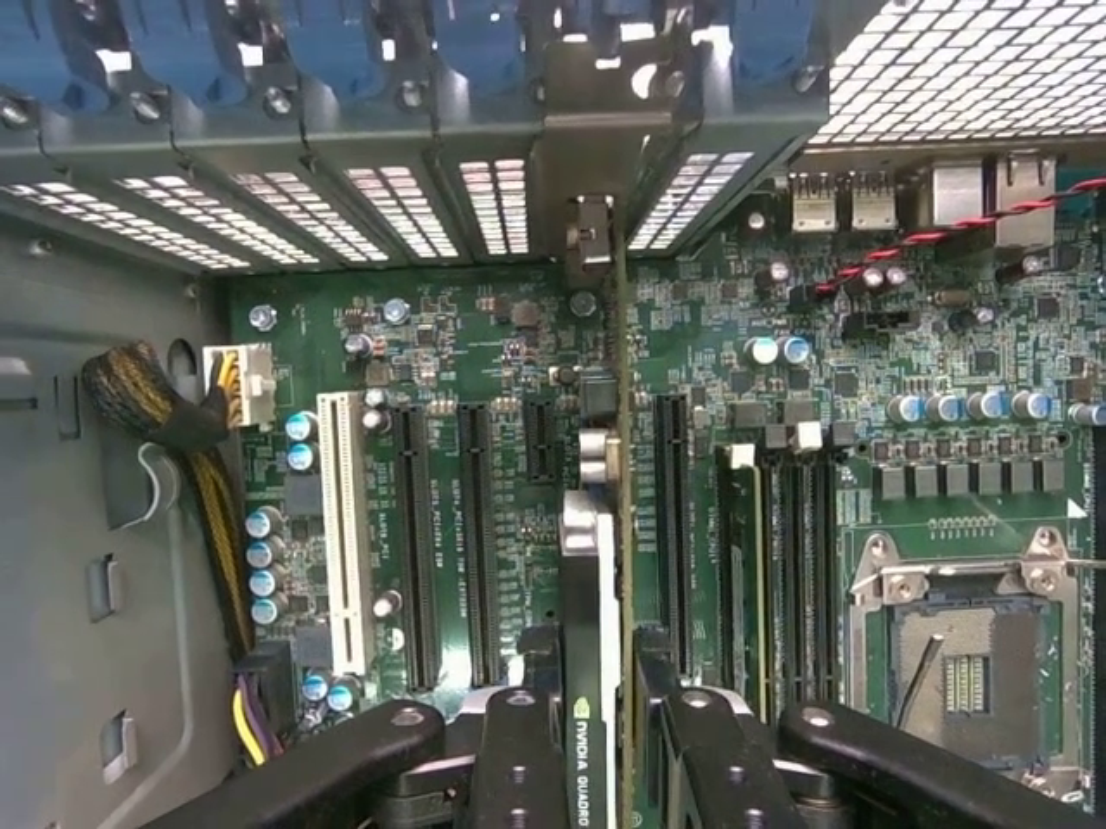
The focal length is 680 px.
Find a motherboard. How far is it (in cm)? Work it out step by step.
Location: (861, 465)
Opposite edges: (248, 558), (1093, 501)
Apparent size = √((1093 - 248)² + (558 - 501)²) = 847 px
Actual size ≈ 27.3 cm
Distance = focal length · actual size / apparent size = 680 · 27.3 / 847 = 21.9 cm
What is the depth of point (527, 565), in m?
0.219
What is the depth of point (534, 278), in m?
0.215
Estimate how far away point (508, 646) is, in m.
0.219
